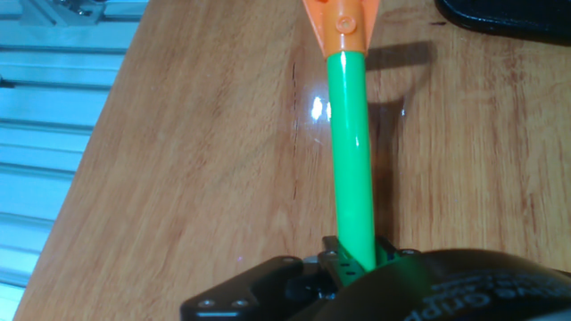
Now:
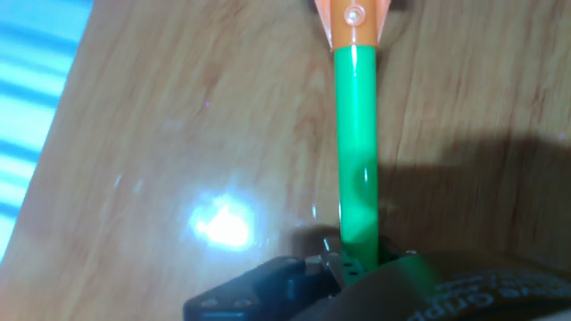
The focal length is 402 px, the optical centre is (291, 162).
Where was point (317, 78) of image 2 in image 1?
[277, 219]
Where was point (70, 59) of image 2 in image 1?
[46, 234]
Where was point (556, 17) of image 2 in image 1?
[523, 121]
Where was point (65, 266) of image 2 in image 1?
out of view
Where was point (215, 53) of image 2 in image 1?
[177, 209]
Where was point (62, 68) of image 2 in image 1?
[39, 244]
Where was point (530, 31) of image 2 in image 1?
[498, 140]
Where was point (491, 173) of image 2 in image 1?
hidden
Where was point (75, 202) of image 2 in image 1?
out of view
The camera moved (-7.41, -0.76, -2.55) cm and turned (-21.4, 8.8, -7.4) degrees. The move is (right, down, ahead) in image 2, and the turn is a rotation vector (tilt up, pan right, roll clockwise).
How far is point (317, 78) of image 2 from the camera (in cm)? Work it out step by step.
In image 1: (277, 219)
Lens distortion: small
Without the rotation = (277, 219) rotated by (21.4, -8.8, 7.4) degrees = (215, 60)
Parallax in x = 215 - 317 = -102 px
Pixels from centre = 215 - 291 = -76 px
Depth = (focal length × move right - pixels from centre × move ahead) / parallax = (402 × (-7.41) - (-76) × (-2.55)) / (-102) = (-2978.82 - 193.8) / (-102) = -3172.62 / (-102) = 31.1 cm
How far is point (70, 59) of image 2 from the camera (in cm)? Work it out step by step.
In image 1: (46, 234)
Lens distortion: small
Without the rotation = (46, 234) rotated by (21.4, -8.8, 7.4) degrees = (-53, 40)
Parallax in x = -53 - 70 = -123 px
Pixels from centre = -53 - 291 = -344 px
Depth = (focal length × move right - pixels from centre × move ahead) / parallax = (402 × (-7.41) - (-344) × (-2.55)) / (-123) = (-2978.82 - 877.2) / (-123) = -3856.02 / (-123) = 31.3 cm
